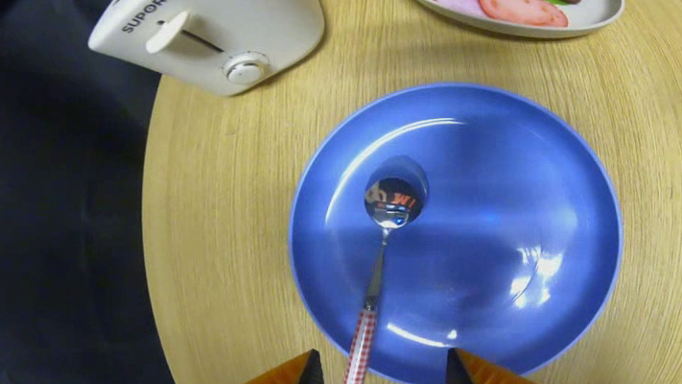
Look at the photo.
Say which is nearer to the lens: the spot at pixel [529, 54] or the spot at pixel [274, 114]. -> spot at pixel [529, 54]
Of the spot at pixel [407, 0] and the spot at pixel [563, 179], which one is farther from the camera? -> spot at pixel [407, 0]
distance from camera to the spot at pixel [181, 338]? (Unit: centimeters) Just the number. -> 30.6
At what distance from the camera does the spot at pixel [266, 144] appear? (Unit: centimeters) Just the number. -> 26.0
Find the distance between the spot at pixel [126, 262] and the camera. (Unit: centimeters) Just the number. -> 52.5
